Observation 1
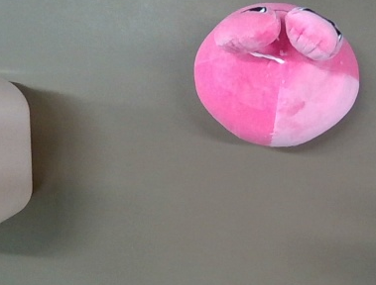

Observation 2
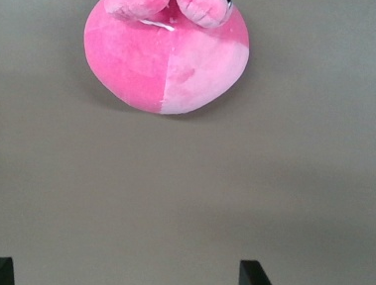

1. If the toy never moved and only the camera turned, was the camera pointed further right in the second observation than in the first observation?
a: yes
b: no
a
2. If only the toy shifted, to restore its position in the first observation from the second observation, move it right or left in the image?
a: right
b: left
a
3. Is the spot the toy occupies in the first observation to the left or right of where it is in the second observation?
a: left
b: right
b
